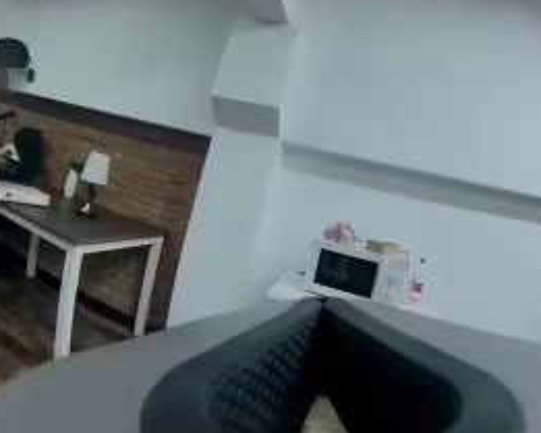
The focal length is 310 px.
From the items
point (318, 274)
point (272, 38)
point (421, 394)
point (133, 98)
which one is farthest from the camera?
point (133, 98)

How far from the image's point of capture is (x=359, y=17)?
1.64 meters

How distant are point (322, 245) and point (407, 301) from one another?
60.7 centimetres

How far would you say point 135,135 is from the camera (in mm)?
2191

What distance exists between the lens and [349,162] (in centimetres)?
183.0

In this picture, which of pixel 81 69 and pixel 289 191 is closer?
pixel 289 191

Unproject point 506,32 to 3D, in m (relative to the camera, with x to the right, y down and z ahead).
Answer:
(1.520, -1.146, 1.428)

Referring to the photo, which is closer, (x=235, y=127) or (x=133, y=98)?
(x=235, y=127)

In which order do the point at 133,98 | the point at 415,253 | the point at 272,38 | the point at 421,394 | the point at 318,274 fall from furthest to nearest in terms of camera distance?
the point at 133,98
the point at 415,253
the point at 272,38
the point at 318,274
the point at 421,394

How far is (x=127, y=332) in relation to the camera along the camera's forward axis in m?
2.15

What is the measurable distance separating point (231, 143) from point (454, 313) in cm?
168.8

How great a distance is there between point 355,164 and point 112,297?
76.46 inches

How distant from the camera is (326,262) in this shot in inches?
56.09

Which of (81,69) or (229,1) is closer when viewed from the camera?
(229,1)

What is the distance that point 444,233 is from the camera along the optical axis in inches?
66.99

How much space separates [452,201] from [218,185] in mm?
1402

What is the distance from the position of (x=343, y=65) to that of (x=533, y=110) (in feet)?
4.07

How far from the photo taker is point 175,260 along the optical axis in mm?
2123

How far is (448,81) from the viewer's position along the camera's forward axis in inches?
60.37

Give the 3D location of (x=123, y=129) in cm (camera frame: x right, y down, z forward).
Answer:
(-111.7, -61.3, 221.7)

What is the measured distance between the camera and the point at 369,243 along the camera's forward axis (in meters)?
1.37

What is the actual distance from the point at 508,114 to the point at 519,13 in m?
0.80

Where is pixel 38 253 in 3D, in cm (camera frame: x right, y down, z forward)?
(-195.2, 38.1, 244.0)
